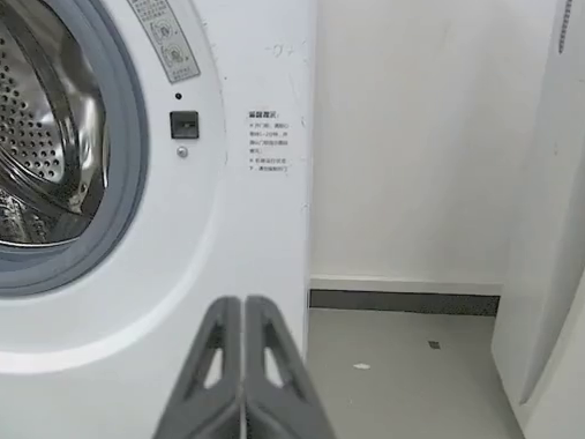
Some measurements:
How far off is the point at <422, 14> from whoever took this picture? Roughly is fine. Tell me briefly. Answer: The point at <422, 14> sits 0.87m from the camera.
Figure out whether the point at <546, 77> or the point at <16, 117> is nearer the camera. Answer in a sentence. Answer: In the depth comparison of the point at <16, 117> and the point at <546, 77>, the closer one is the point at <546, 77>.
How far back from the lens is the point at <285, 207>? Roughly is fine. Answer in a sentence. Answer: Relative to the camera, the point at <285, 207> sits at a depth of 0.45m.
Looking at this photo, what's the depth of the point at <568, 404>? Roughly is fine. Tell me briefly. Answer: The point at <568, 404> lies at roughly 0.72m from the camera.
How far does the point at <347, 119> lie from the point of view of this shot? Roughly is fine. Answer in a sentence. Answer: Along the camera's viewing axis, the point at <347, 119> is 0.94m out.
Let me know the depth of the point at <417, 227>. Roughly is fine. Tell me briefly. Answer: The point at <417, 227> sits 1.00m from the camera.
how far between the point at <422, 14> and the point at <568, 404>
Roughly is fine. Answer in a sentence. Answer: The estimated distance from the point at <568, 404> to the point at <422, 14> is 0.57m.
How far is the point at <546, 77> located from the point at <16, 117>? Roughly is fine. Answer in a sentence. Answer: The point at <16, 117> lies at a distance from the point at <546, 77> of about 0.73m.
